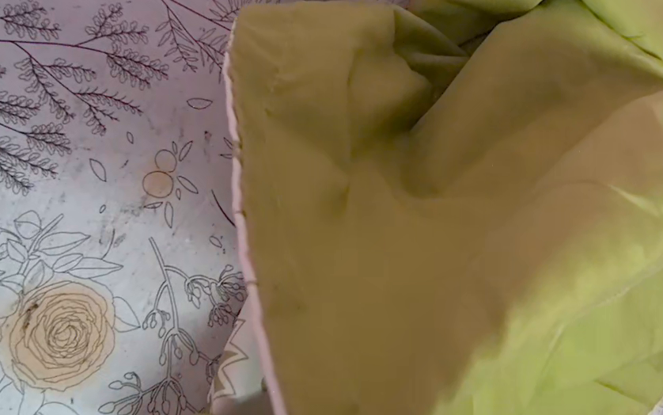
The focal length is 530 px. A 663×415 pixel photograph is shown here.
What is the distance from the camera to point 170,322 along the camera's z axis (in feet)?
0.790

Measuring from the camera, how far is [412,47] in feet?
0.919

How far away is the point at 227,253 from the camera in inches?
9.99

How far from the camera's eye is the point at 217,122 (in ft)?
0.818

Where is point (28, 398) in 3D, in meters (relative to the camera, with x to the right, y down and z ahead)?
(-0.114, 0.067, 0.214)

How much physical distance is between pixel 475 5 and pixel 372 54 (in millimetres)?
67

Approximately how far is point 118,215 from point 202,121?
2.07 inches

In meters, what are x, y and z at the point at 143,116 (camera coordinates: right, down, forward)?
(-0.081, -0.037, 0.233)

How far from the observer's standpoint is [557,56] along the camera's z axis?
26.6 cm

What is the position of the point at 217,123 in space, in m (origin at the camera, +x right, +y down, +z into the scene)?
(-0.053, -0.037, 0.249)

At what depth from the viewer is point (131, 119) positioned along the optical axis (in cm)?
23.0

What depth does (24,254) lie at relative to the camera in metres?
0.211

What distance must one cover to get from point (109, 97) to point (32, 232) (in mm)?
57

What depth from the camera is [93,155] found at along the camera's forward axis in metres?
0.223

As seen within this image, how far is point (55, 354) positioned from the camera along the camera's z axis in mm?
218
